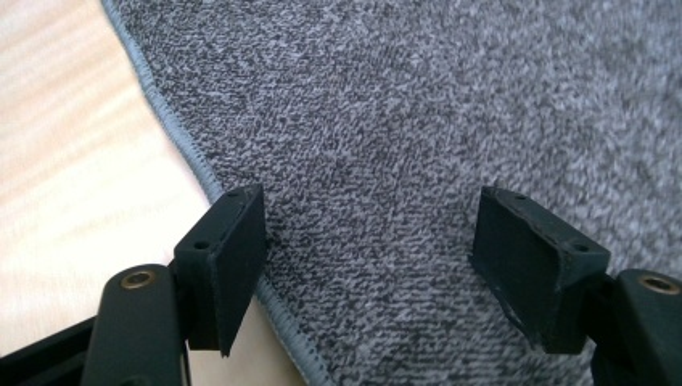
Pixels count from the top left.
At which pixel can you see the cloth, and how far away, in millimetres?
x=386, y=161, 110 mm
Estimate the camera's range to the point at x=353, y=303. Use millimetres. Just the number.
91
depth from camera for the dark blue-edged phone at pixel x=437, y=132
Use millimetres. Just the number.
no dark blue-edged phone in this image
